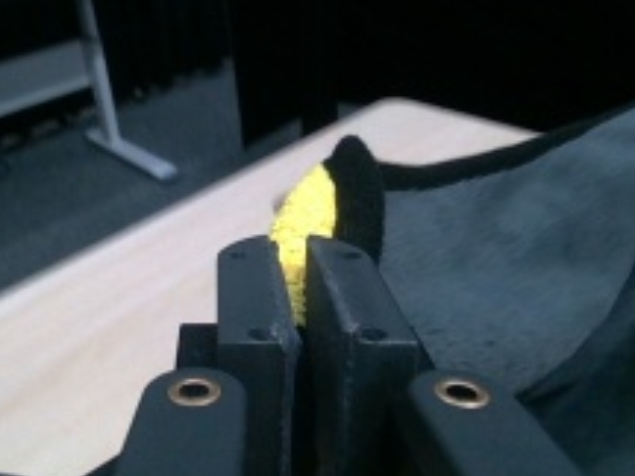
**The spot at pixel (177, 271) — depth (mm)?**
It's about 491 mm away.

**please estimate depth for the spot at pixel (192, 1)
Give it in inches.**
Somewhere near 109 in.

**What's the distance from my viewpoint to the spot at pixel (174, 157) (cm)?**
Looks like 224 cm.

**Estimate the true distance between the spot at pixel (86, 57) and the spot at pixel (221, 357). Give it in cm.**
About 223 cm.

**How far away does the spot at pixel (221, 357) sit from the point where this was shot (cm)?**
8 cm from the camera.

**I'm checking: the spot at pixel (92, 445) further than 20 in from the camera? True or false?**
false

